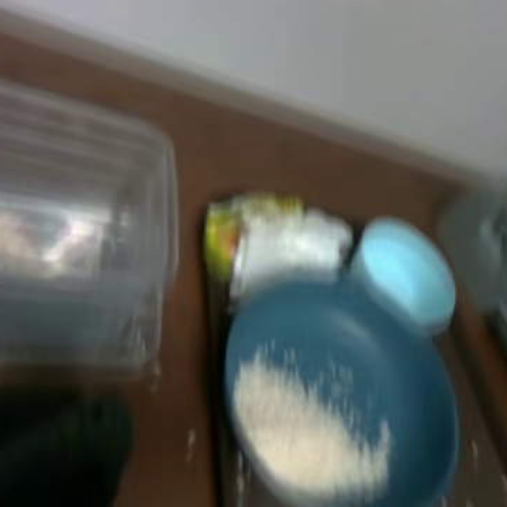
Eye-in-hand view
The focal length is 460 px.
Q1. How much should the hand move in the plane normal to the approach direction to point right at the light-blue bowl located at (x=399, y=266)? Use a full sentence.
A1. The sideways and vertical offset from the gripper's axis to the light-blue bowl located at (x=399, y=266) is 8.6 cm right and 16.9 cm down.

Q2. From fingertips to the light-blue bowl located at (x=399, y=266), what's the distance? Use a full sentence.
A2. The light-blue bowl located at (x=399, y=266) is located 43.5 cm from the end effector's fingertips.

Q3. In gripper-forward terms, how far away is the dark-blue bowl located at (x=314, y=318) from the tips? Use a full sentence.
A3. For the fingertips to be even with the dark-blue bowl located at (x=314, y=318), the arm must advance 27.6 cm.

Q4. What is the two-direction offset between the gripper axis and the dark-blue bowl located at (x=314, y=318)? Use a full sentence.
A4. To center the dark-blue bowl located at (x=314, y=318) on the tool axis, the gripper moves 0.8 cm left and 16.2 cm down.

